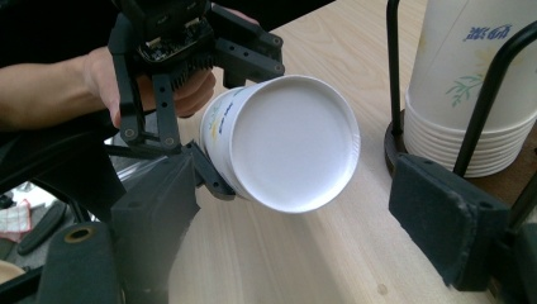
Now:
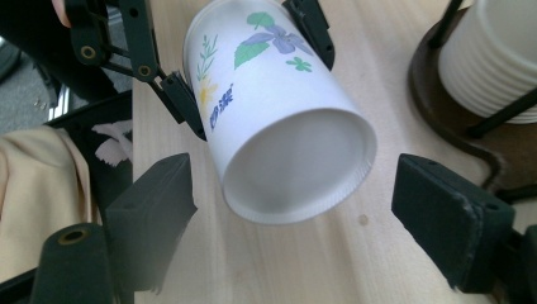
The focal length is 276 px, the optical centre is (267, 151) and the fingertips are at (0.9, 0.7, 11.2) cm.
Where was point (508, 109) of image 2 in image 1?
[458, 161]
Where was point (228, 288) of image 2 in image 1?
out of view
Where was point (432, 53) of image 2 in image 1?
[397, 139]
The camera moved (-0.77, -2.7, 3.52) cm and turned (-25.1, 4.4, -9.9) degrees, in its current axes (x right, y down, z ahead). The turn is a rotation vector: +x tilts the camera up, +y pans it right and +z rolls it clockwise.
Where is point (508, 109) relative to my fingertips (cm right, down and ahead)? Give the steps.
In image 1: (458, 161)
Lens distortion: small
Without the rotation = (458, 161) rotated by (25.1, -4.4, 9.9) degrees = (444, 70)
Shift in x = 444 - 508 = -64 px
Pixels from centre = 444 - 267 = 177 px
Depth = (focal length × move right - pixels from centre × move ahead) / shift = (276 × (-0.77) - 177 × 3.52) / (-64) = (-212.52 - 623.04) / (-64) = -835.56 / (-64) = 13.1 cm
Right of the camera = (x - centre x) × depth / focal length = (508 - 267) × 13.1 / 276 = 11.4 cm
Down from the camera = (y - centre y) × depth / focal length = (109 - 151) × 13.1 / 276 = -2.0 cm
From the fingertips = (right, down, depth) - fingertips = (11.4, -2.0, 13.1) - (0.9, 0.7, 11.2) = (10.5, -2.7, 1.9) cm
Would the fingertips close on that exact spot? no
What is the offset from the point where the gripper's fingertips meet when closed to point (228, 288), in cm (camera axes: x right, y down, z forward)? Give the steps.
In image 1: out of view, so can't triangulate
Depth ≈ 16.7 cm
Right of the camera = (x - centre x) × depth / focal length = (228 - 267) × 16.7 / 276 = -2.4 cm
Down from the camera = (y - centre y) × depth / focal length = (288 - 151) × 16.7 / 276 = 8.3 cm
From the fingertips = (right, down, depth) - fingertips = (-2.4, 8.3, 16.7) - (0.9, 0.7, 11.2) = (-3.3, 7.6, 5.5) cm
Would the fingertips close on that exact spot? no
